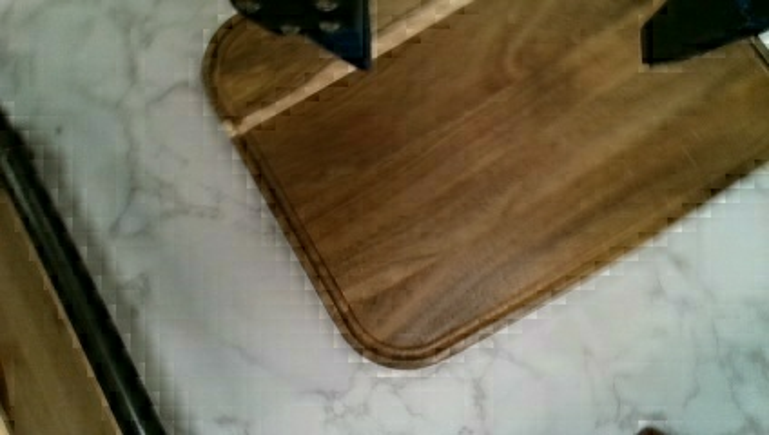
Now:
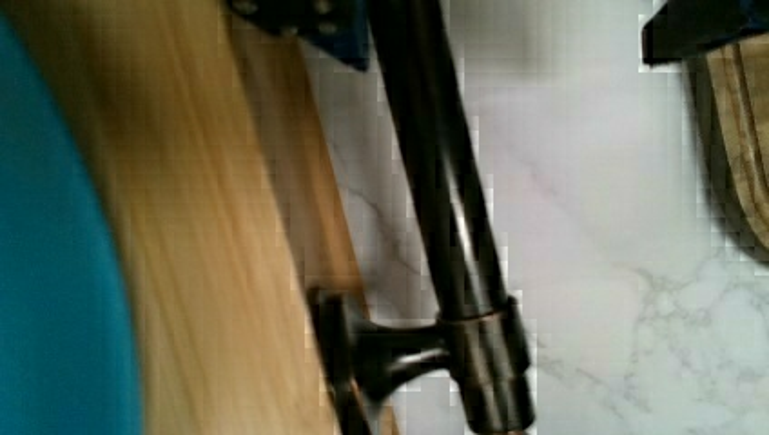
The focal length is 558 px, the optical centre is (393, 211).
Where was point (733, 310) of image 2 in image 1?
[380, 399]
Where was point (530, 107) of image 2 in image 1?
[227, 315]
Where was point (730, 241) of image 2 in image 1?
[363, 358]
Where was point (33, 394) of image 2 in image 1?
out of view
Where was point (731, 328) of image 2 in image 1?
[383, 410]
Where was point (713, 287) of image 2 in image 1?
[363, 388]
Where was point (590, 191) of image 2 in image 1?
[274, 352]
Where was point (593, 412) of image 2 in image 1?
out of view
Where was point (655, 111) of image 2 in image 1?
[297, 296]
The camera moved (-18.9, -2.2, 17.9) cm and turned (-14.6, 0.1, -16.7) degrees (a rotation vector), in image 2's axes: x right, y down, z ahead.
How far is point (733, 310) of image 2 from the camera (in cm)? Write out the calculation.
In image 1: (380, 399)
Lens distortion: small
With the camera's turn undone = (380, 399) rotated by (14.6, -0.1, 16.7) degrees = (349, 241)
Disparity in x = 349 - 733 = -384 px
Pixels from centre = 349 - 393 = -44 px
Depth = (focal length * move right - pixels from centre * move ahead) / disparity = (558 * (-18.9) - (-44) * 17.9) / (-384) = (-10546.2 - (-787.6)) / (-384) = -9758.6 / (-384) = 25.4 cm
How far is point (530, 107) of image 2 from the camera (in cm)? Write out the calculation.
In image 1: (227, 315)
Lens distortion: small
With the camera's turn undone = (227, 315) rotated by (14.6, -0.1, 16.7) degrees = (224, 122)
Disparity in x = 224 - 530 = -306 px
Pixels from centre = 224 - 393 = -169 px
Depth = (focal length * move right - pixels from centre * move ahead) / disparity = (558 * (-18.9) - (-169) * 17.9) / (-306) = (-10546.2 - (-3025.1)) / (-306) = -7521.1 / (-306) = 24.6 cm
